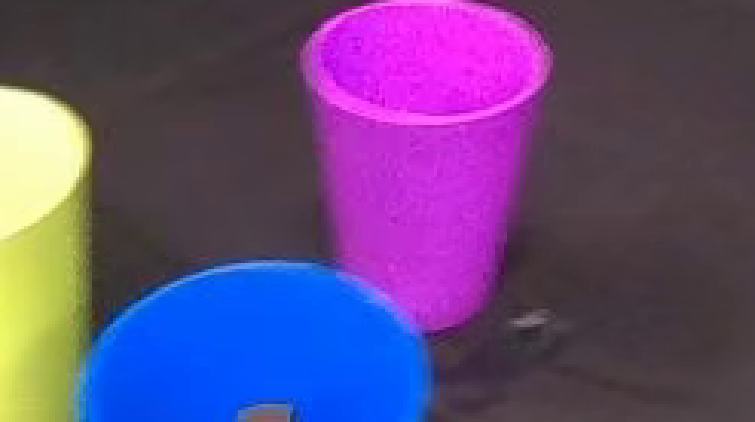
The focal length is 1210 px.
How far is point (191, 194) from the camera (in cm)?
40.0
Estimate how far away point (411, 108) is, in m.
0.36
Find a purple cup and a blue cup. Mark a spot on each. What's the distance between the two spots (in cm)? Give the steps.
Purple cup: pixel (429, 87), depth ≈ 36.2 cm
Blue cup: pixel (236, 334), depth ≈ 25.7 cm
Offset across the image ≈ 6.7 cm
Depth offset = 36.2 − 25.7 = 10.5 cm
Distance = √(offset across the image² + depth offset²) = √(6.7² + 10.5²) = 12.5 cm
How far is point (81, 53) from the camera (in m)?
0.47
